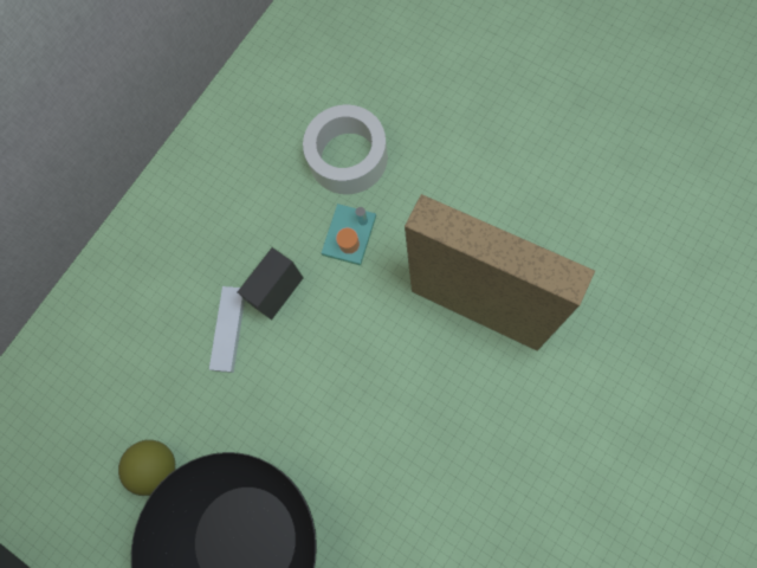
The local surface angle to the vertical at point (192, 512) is 34°.
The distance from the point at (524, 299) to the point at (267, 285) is 12.5 inches.
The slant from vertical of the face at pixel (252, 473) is 30°.
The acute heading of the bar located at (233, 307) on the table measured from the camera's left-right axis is 84°.
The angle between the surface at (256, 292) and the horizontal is 0°.
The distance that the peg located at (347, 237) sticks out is 1.0 inches.
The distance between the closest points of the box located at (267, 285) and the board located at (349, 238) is 1.5 inches.
